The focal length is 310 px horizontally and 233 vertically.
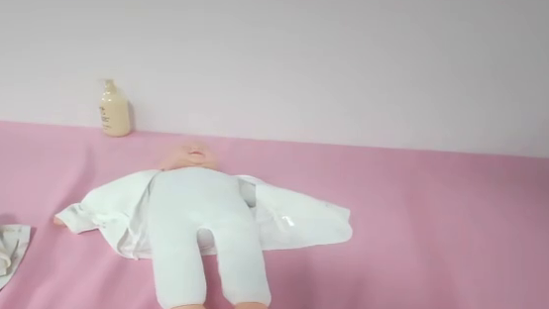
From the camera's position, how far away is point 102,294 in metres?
0.30

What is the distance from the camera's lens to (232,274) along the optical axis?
33.3cm

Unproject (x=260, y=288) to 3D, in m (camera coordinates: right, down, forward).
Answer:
(-0.007, 0.195, 0.327)

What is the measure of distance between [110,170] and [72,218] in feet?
0.80

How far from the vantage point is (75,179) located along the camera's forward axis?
57.3 centimetres

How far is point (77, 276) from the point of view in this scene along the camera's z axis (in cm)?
31.9

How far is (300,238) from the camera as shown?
1.640 feet

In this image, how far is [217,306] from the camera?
0.32 meters

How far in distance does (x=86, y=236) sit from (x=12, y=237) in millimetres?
106

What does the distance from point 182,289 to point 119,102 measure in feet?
2.31

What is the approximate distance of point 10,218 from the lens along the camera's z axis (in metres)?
0.41

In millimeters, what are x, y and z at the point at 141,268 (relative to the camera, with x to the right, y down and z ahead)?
(-173, 195, 361)

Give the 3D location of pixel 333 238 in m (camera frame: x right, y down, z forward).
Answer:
(0.098, 0.176, 0.520)

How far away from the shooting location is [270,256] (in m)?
0.46

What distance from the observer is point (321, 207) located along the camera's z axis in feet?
1.83

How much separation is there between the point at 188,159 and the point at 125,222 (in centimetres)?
18.5
